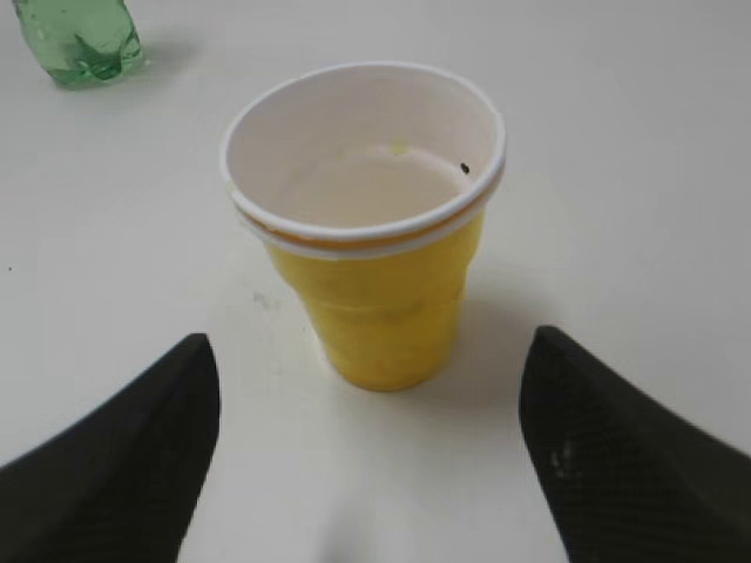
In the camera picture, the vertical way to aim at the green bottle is up.
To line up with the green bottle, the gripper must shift left.
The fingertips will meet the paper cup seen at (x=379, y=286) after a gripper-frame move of 0.002 m to the right, 0.011 m up and 0.021 m forward.
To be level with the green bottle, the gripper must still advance 0.246 m.
